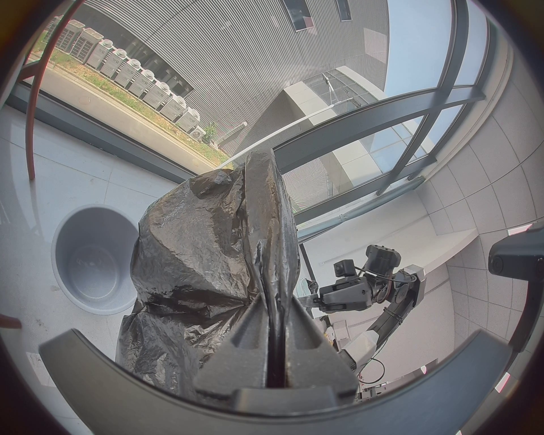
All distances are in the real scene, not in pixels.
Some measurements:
1. Give an estimate of the distance between the spot at pixel (355, 320) and the spot at pixel (376, 107). Answer in a sentence.
The direct distance between the spot at pixel (355, 320) and the spot at pixel (376, 107) works out to 330 cm.
2. How far off is the spot at pixel (175, 143) from whoever took this picture? Answer in a sentence.
Measured from the camera, the spot at pixel (175, 143) is 62 cm away.
3. What's the z-distance of the spot at pixel (188, 112) from the camera? Answer in a sentence.
The spot at pixel (188, 112) is at a depth of 54 cm.
